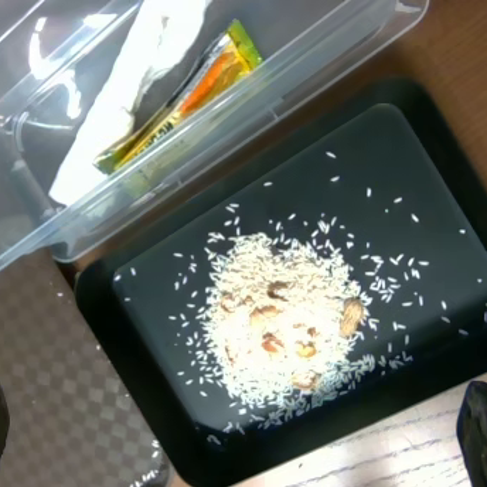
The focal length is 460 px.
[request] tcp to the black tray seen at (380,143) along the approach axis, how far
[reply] 23.8 centimetres
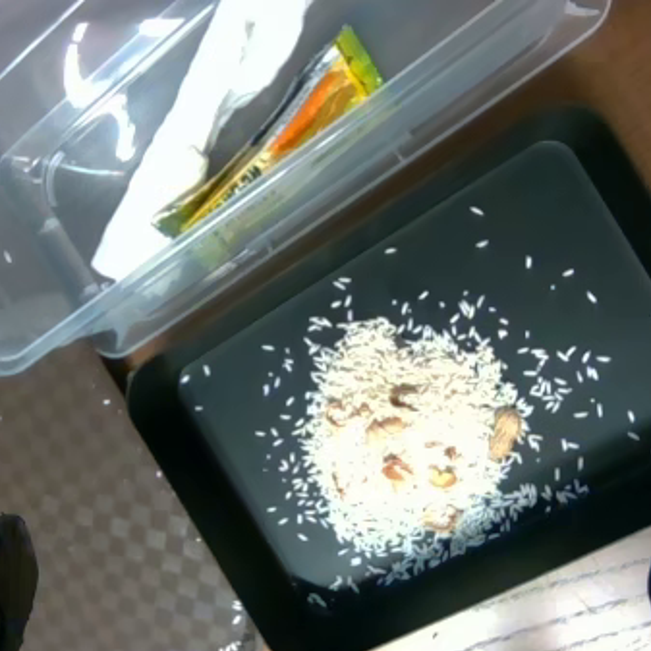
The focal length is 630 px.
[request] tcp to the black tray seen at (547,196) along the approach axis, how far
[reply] 23.7 centimetres
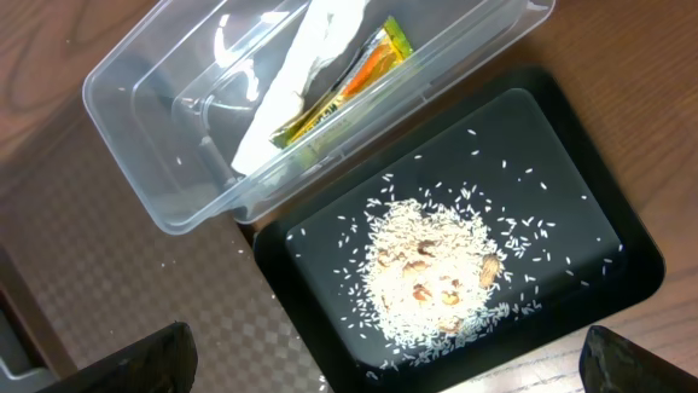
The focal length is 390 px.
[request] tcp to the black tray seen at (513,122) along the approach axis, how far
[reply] 23.7 centimetres
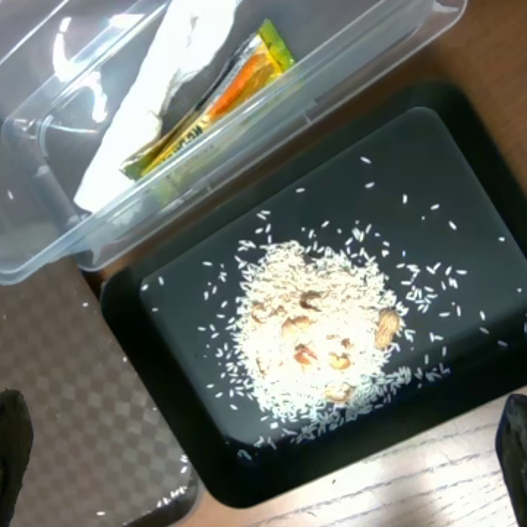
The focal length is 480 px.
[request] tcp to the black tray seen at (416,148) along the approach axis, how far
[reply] 23.8 centimetres
